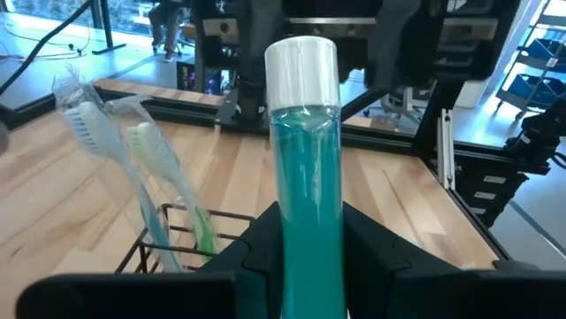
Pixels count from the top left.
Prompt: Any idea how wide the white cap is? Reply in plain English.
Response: Best guess: 2.1 centimeters.

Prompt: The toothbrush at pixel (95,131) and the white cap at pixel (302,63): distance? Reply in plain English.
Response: Roughly 11.4 centimeters.

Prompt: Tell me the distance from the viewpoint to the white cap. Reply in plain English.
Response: It's roughly 8.1 centimeters from the lens.

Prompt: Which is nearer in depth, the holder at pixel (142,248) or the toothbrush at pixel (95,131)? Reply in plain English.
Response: The toothbrush is closer to the camera.

